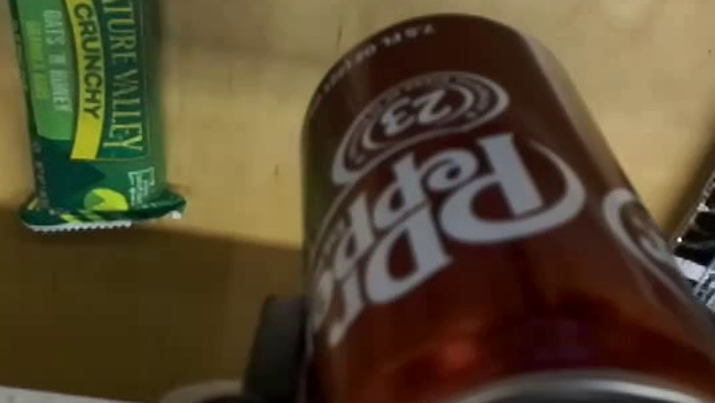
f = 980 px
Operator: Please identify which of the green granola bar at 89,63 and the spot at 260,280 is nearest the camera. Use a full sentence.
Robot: Of the two, the green granola bar at 89,63 and the spot at 260,280, the one nearest the camera is the green granola bar at 89,63.
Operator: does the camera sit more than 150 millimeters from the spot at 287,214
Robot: yes
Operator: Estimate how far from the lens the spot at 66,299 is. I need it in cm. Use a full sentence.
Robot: The camera sees the spot at 66,299 at a depth of 36.0 centimeters.
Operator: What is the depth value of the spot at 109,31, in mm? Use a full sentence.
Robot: The spot at 109,31 lies at roughly 283 millimeters from the camera.
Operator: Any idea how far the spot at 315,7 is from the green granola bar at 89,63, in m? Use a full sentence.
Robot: The actual distance between the spot at 315,7 and the green granola bar at 89,63 is close to 0.072 meters.
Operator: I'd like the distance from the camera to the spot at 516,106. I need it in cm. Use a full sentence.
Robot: In camera coordinates, the spot at 516,106 has a depth of 16.5 centimeters.
